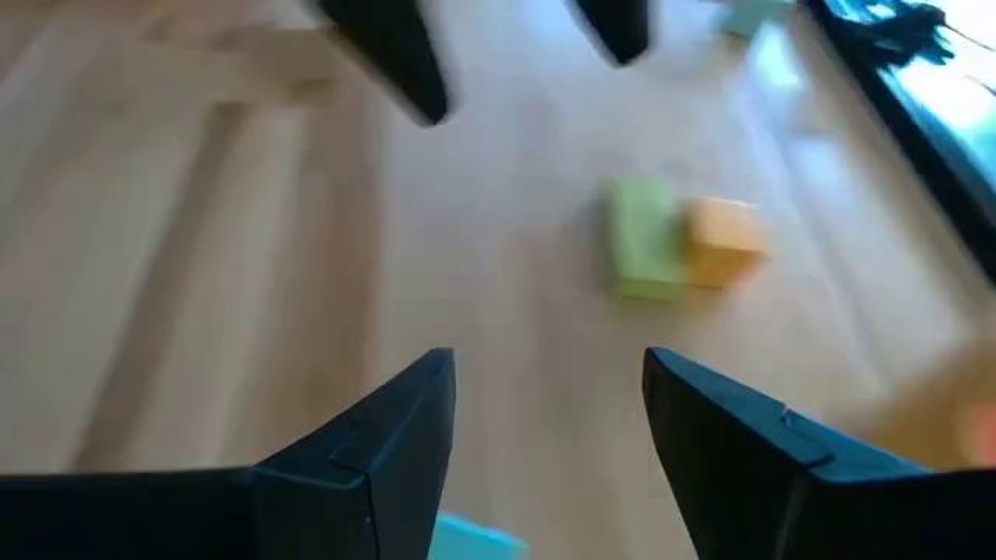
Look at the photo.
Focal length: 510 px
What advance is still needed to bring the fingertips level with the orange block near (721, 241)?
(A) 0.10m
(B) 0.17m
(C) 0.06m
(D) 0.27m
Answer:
A
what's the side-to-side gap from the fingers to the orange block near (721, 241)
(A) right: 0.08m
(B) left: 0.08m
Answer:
A
